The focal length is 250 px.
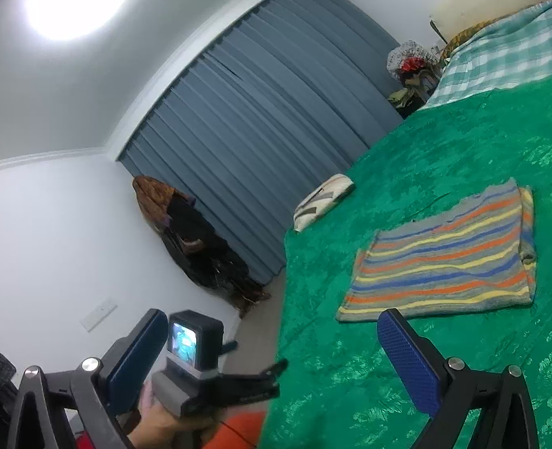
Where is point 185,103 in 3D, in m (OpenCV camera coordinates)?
(-0.968, -1.330, 2.303)

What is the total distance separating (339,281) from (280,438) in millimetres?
410

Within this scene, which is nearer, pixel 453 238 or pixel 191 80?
pixel 453 238

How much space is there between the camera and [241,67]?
2.141 metres

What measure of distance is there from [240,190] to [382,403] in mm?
2361

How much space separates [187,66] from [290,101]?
1237 millimetres

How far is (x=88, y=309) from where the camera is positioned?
1227 millimetres

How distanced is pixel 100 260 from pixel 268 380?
1.909 m

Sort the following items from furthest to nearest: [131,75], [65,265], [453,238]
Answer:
[131,75] → [65,265] → [453,238]

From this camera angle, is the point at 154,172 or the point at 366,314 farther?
the point at 154,172

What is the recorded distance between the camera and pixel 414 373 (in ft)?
0.233

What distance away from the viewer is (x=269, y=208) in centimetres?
248.3

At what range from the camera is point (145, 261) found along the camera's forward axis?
1.940 metres

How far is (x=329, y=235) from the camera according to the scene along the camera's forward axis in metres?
0.925

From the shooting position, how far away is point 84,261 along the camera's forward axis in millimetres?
1437

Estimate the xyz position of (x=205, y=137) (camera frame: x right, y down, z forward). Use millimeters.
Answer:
(-725, -915, 2369)

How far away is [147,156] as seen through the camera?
248.2 centimetres

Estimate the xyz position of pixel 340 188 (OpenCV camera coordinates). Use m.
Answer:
(0.325, -0.182, 1.198)

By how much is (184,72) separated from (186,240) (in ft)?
6.082

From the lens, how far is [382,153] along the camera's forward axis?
1289mm

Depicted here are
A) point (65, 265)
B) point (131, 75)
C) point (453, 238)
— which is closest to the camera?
point (453, 238)

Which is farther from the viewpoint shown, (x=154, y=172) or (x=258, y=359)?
(x=154, y=172)

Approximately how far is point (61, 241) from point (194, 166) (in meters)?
1.538
